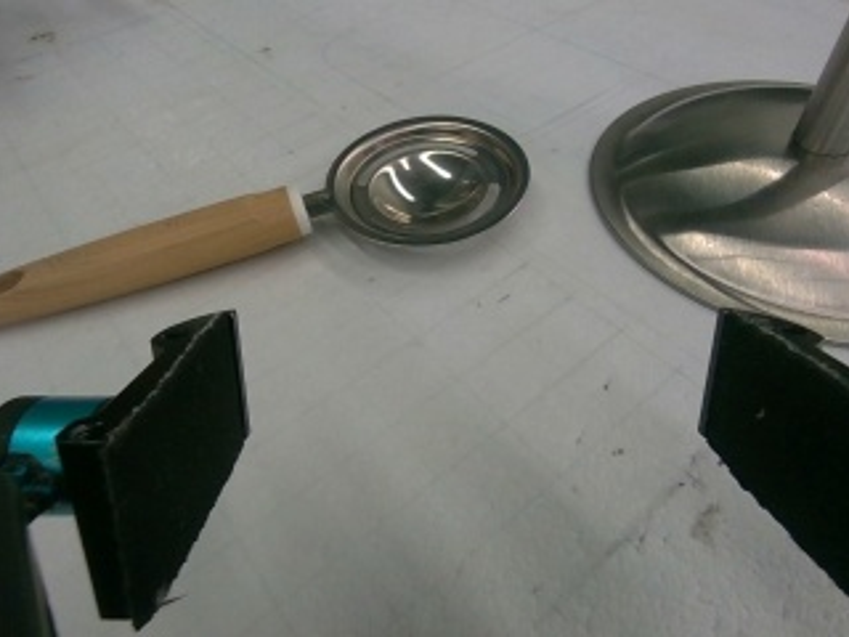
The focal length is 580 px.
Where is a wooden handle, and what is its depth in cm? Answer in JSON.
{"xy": [176, 245], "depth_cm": 19.1}
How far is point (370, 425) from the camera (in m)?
0.155
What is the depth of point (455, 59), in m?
0.293
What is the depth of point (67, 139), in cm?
27.4
